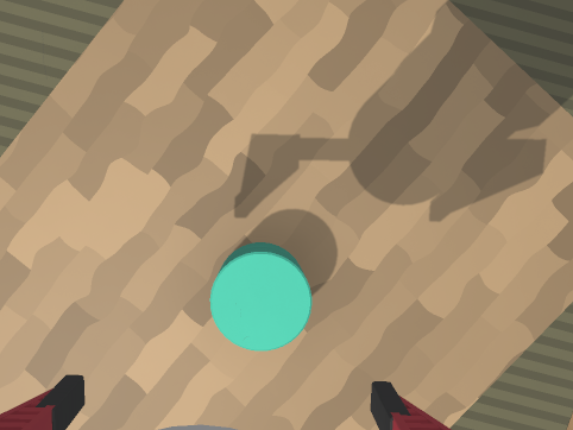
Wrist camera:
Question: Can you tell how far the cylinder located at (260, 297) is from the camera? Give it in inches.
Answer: 9.3

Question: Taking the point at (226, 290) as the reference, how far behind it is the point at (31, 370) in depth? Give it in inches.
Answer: 1.5

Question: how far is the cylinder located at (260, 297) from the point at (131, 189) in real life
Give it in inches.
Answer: 4.1

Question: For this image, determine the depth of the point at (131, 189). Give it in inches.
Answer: 10.7

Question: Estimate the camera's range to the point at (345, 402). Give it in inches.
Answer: 11.3

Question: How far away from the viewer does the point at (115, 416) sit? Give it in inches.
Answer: 11.0

